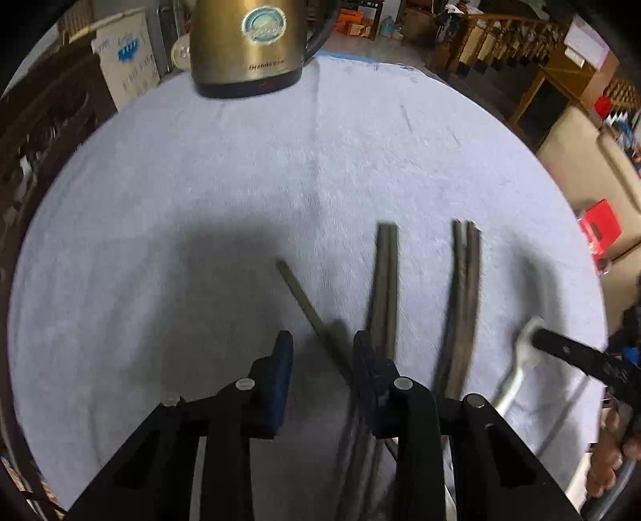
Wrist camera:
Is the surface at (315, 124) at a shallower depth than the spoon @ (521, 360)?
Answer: nope
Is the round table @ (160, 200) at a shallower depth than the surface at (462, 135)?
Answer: yep
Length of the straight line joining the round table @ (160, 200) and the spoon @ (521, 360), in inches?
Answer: roughly 11.7 in
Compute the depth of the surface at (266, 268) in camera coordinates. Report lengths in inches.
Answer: That's 5.5 in.
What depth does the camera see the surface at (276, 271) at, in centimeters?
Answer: Close to 13.9 cm.
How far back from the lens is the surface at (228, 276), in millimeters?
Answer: 135 mm, roughly.
